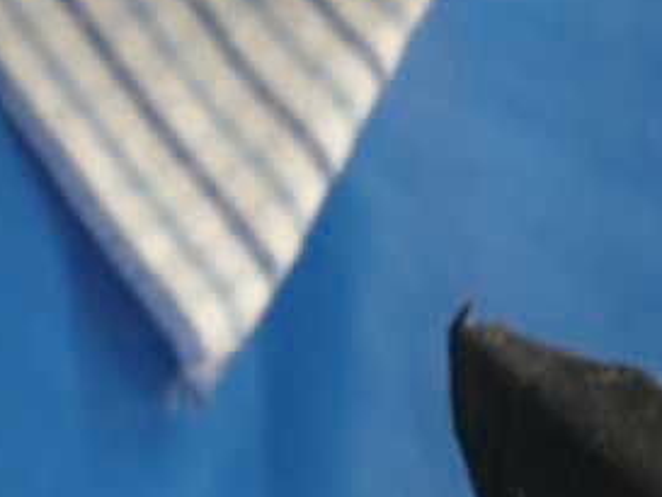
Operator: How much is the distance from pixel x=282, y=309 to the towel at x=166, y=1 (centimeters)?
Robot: 9.0 centimetres
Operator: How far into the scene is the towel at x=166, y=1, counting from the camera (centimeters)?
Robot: 42.2 centimetres
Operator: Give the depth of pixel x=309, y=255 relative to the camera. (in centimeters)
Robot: 41.9 centimetres
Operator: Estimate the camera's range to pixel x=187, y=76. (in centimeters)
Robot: 41.5 centimetres
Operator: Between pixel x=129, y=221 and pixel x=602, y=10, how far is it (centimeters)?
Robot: 15.6 centimetres
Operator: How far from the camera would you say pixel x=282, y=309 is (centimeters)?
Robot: 41.3 centimetres
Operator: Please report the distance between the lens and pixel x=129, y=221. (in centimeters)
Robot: 40.0 centimetres
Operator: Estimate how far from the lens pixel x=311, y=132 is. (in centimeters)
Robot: 41.8 centimetres
